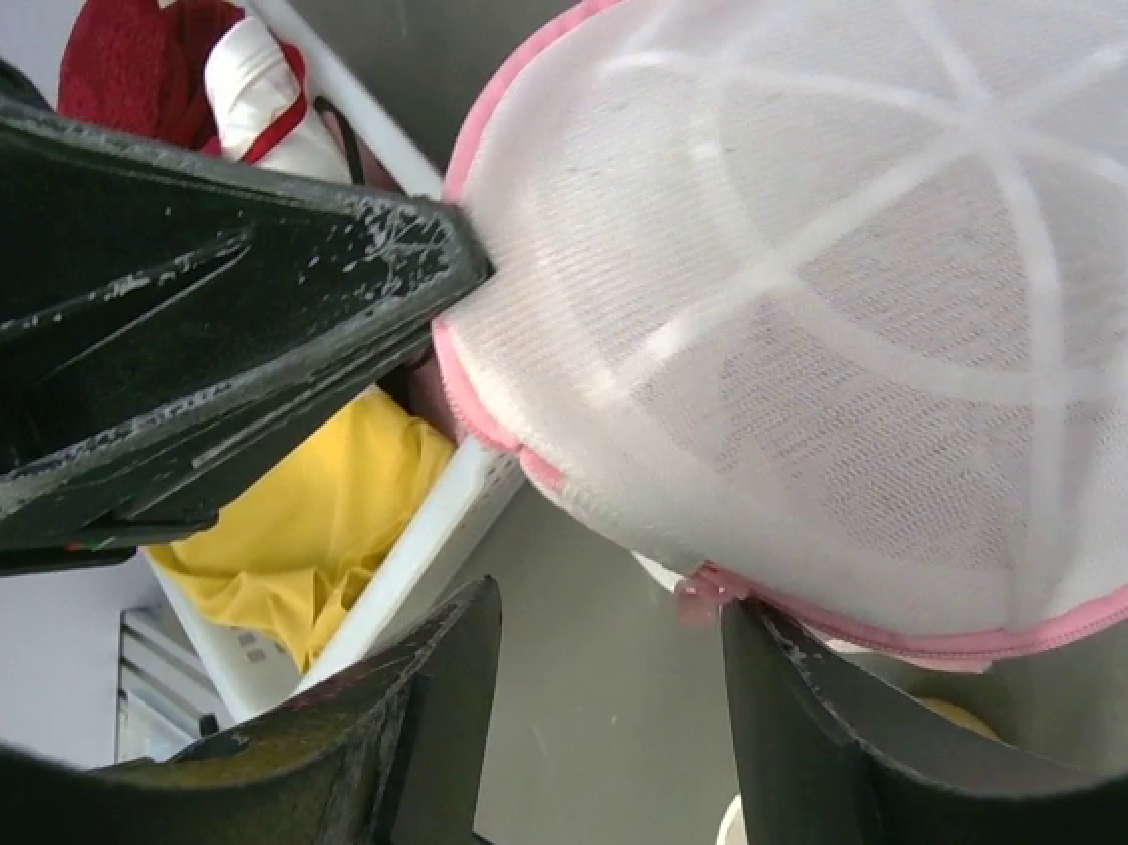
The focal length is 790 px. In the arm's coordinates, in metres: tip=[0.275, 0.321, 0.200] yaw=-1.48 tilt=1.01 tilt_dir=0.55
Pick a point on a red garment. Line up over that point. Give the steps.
Red garment: at (133, 65)
Spot straight below the gripper: (892, 538)
Gap right in the picture ≈ -0.234 m
Gap up in the picture ≈ 0.177 m
Picture right, in the arm's axes = (cos(yaw), sin(yaw)) = (cos(-1.48), sin(-1.48)) = (0.091, -0.996)
Picture up, in the arm's axes = (-sin(yaw), cos(yaw)) = (0.996, 0.091)
Move = gap right × picture right + gap up × picture up = -0.234 × (0.091, -0.996) + 0.177 × (0.996, 0.091) = (0.155, 0.249) m
New position = tip + move = (0.275, 0.321) + (0.155, 0.249) = (0.430, 0.570) m
Length of the move = √(0.155² + 0.249²) = 0.293 m
Lined up before moving (within 0.02 m)? 0.293 ≥ 0.02, so no
